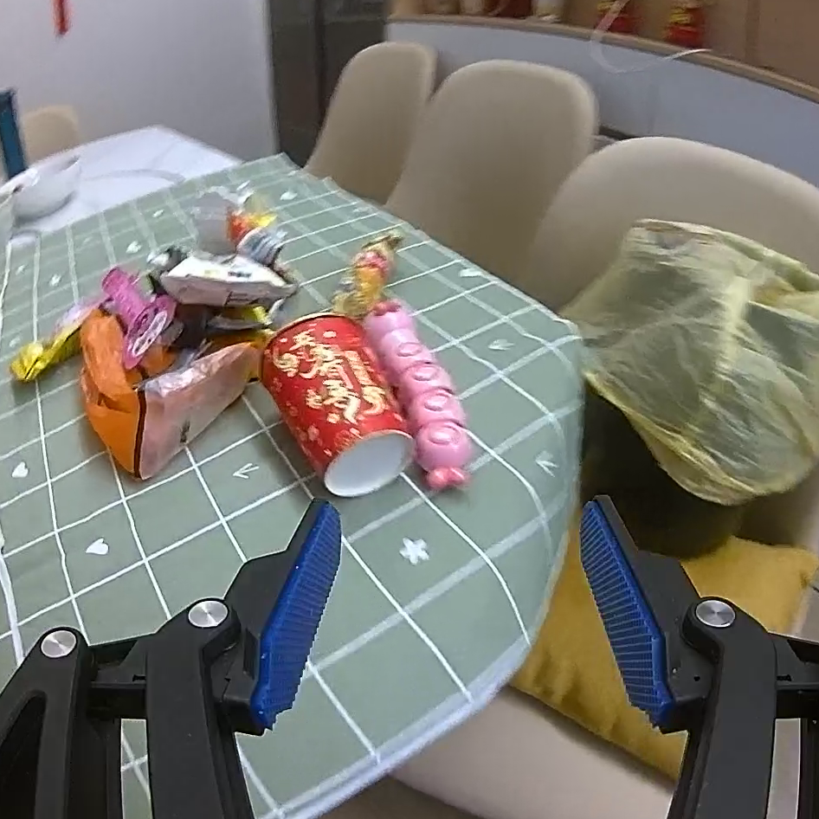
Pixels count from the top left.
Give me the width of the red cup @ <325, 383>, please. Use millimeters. Around 56 millimeters, I'd say.
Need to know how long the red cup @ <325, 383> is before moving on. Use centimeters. It comes to about 10.1 centimeters.
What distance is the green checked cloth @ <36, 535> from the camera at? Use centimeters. That's 23.3 centimeters.
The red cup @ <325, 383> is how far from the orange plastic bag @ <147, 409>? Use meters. The distance is about 0.109 meters.
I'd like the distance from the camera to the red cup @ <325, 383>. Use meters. Estimated at 0.265 meters.
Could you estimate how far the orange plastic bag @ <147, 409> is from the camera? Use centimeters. That's 26.4 centimeters.
